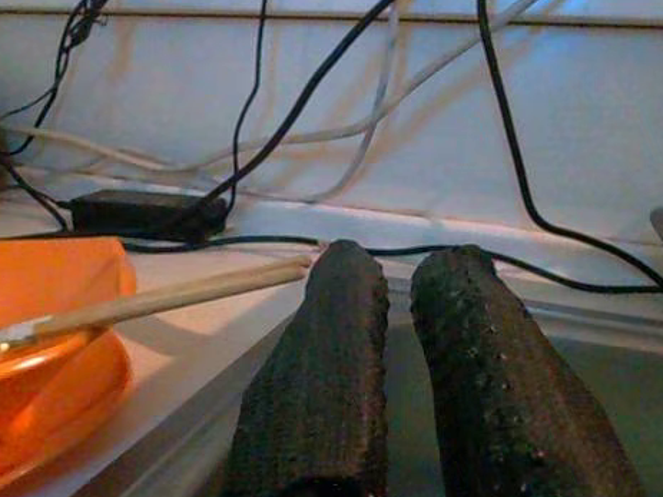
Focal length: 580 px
Pixel 277,426 vs pixel 606,310, which is nearer the lens? Answer: pixel 277,426
I need to know if pixel 436,282 is closer than 18 centimeters to the camera. (Y/N) Answer: Y
How far into the scene is pixel 279,10, counting from the camera? Answer: around 46.3 centimeters
Say which is more distant from the camera: pixel 569,272 or pixel 39,46. Answer: pixel 39,46
what is distance of pixel 39,231 to the camera Answer: around 52.4 centimeters
